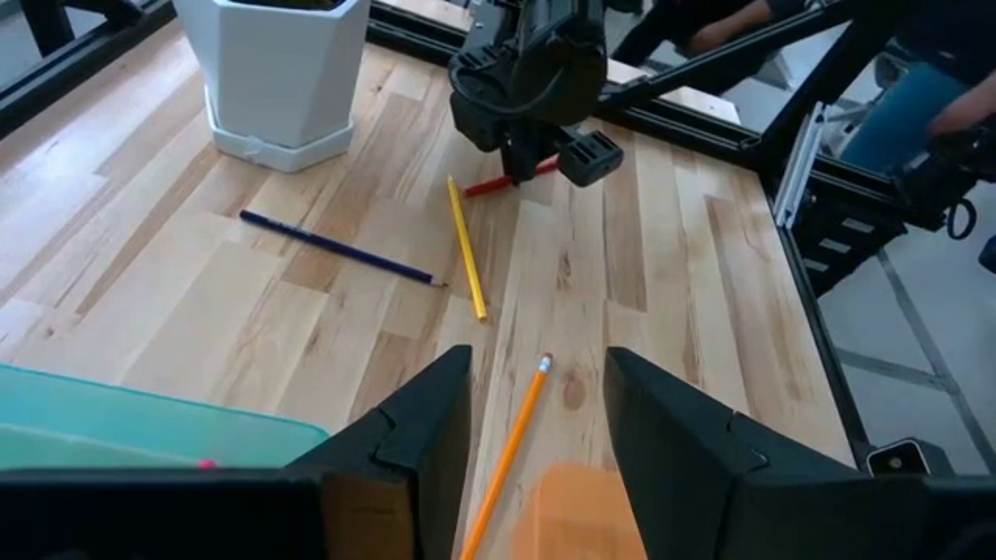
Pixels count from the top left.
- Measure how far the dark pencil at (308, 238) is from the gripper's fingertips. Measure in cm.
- 34 centimeters
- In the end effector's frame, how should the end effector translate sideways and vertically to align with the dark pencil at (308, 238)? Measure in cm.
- 17 centimeters left / 5 centimeters down
